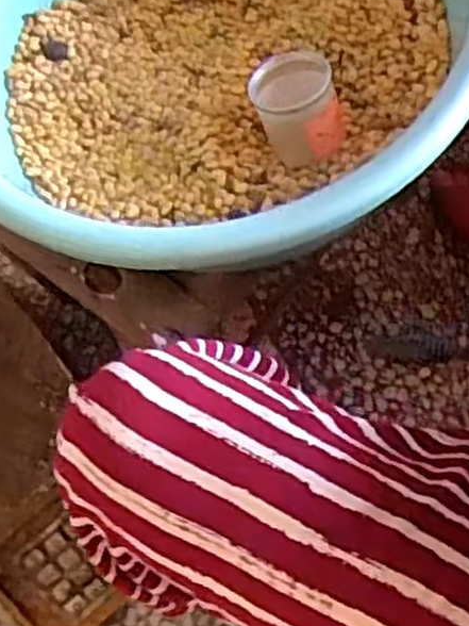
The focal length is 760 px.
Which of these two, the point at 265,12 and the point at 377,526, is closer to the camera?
the point at 377,526

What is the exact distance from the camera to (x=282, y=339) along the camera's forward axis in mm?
863

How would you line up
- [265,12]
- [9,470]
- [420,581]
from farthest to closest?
[9,470] → [265,12] → [420,581]

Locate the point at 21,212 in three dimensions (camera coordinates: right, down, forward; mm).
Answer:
(-119, -57, 435)

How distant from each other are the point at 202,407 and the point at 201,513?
0.150 ft

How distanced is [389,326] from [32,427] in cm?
39.4

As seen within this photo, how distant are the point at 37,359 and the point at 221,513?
48.7 cm

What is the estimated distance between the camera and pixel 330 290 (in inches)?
34.85

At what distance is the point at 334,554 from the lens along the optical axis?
336 millimetres

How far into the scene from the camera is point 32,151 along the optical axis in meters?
0.554

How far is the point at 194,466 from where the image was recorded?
1.129ft

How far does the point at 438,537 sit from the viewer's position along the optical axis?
1.138ft

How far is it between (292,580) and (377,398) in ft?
1.649

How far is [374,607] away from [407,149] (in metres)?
0.229

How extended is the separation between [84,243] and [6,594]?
460mm

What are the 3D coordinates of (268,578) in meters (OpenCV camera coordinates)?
(0.016, 0.113, 0.339)

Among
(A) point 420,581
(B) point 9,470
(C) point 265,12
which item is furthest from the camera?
(B) point 9,470

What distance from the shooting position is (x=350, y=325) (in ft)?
2.838

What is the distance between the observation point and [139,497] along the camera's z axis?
13.54 inches

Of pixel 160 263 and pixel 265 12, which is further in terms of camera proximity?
pixel 265 12

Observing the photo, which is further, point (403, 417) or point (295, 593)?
point (403, 417)

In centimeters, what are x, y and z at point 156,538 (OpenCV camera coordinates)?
(-3.3, 9.7, 34.6)

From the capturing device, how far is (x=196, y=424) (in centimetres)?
35.1
